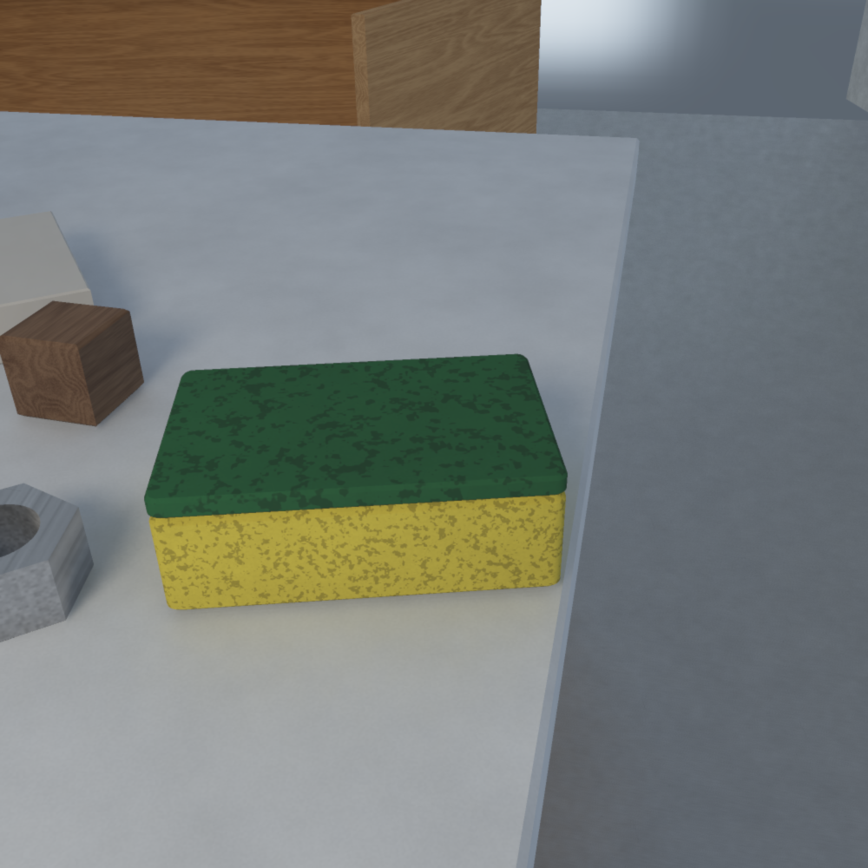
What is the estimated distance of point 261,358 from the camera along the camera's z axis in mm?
371

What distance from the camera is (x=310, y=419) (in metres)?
0.26

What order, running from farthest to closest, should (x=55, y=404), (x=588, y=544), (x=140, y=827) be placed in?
(x=588, y=544), (x=55, y=404), (x=140, y=827)

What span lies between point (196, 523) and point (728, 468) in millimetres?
1783

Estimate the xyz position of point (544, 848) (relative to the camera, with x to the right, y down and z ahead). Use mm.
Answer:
(139, 519, 1187)

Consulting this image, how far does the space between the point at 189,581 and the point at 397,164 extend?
0.41 metres

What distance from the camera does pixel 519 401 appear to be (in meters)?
0.27

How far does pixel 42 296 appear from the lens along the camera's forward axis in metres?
0.36

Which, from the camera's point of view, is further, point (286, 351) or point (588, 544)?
point (588, 544)

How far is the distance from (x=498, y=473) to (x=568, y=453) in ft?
0.26

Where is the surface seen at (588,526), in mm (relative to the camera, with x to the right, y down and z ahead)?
(283, 170, 1741)

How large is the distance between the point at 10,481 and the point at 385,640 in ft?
0.47

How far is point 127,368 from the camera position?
340 mm

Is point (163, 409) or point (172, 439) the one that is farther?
point (163, 409)

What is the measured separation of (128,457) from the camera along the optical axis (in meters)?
0.31

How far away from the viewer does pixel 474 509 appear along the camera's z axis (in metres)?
0.24

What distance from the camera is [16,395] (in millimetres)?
330
